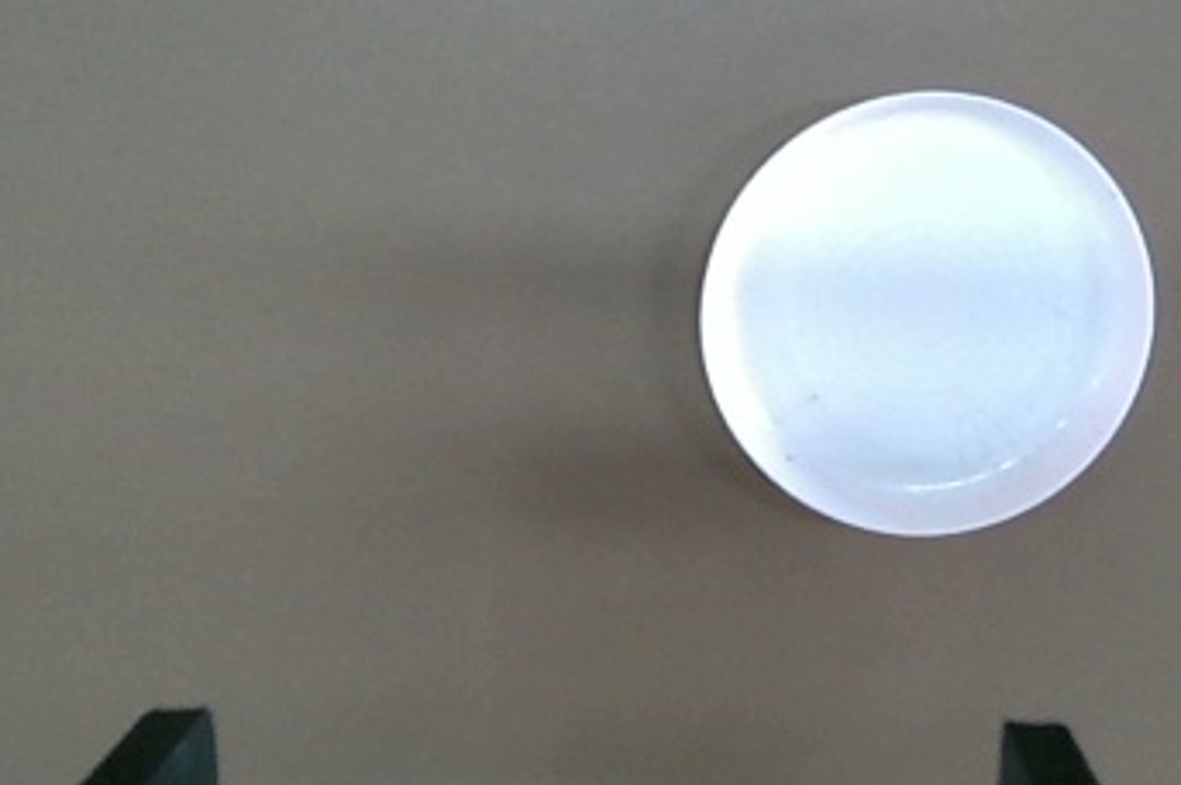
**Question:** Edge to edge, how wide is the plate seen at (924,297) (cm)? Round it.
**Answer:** About 19 centimetres.

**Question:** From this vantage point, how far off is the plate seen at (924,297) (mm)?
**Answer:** About 553 millimetres.

